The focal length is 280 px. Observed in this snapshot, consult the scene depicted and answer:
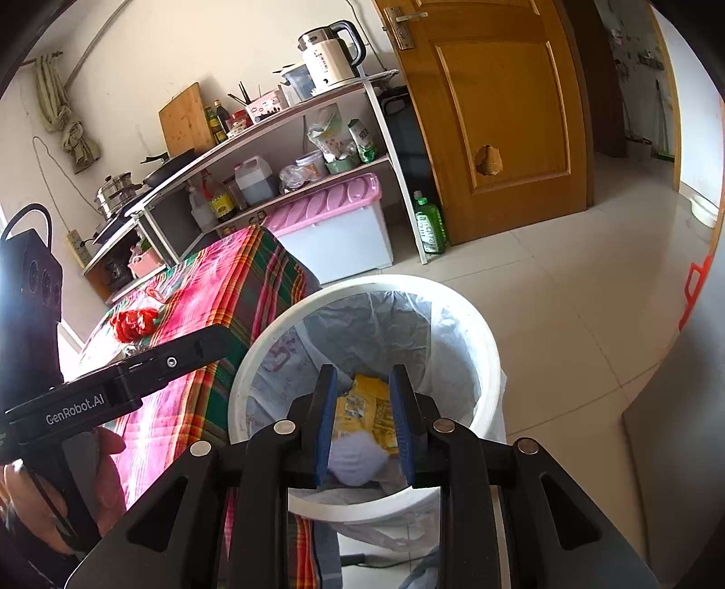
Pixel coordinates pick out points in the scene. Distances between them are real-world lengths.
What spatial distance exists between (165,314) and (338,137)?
0.976 m

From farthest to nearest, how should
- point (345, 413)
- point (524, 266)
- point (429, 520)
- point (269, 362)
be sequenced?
point (524, 266) > point (345, 413) > point (269, 362) > point (429, 520)

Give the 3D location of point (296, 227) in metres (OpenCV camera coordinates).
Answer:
(-0.240, -0.287, 0.992)

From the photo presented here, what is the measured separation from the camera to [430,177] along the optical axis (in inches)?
40.00

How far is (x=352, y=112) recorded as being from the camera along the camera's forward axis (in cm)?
104.2

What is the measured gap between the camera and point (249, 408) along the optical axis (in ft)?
0.796

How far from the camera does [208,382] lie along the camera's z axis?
0.728 feet

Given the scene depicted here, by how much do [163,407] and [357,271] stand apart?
0.999 metres

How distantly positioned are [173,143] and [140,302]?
3.623 feet

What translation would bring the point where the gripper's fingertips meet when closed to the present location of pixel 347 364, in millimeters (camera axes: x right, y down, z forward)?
(-18, 41, 233)

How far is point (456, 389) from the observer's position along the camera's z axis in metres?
0.257

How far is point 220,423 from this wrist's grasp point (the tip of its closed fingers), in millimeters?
165

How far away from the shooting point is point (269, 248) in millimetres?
491

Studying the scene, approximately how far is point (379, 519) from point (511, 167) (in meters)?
1.162

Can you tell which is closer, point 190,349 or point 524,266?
point 190,349

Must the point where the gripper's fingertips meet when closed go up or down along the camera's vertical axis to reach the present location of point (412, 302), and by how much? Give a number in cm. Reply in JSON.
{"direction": "up", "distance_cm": 3.9}

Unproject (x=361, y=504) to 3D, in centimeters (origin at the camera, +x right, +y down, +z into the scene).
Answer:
(0.0, 12.4, 14.1)

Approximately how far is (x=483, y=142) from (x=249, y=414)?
107.2cm

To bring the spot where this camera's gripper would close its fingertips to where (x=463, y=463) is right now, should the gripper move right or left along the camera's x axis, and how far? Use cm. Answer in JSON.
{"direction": "right", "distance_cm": 2.6}

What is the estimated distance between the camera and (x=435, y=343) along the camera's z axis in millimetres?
282

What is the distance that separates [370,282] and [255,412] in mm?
182

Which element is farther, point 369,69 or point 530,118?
point 369,69

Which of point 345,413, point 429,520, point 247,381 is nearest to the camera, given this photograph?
point 429,520

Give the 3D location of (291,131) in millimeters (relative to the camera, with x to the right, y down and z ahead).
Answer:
(-330, -826, 1118)

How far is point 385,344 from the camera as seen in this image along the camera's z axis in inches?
13.77

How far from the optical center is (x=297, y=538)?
0.187 m

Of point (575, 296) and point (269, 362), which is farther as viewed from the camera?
point (575, 296)
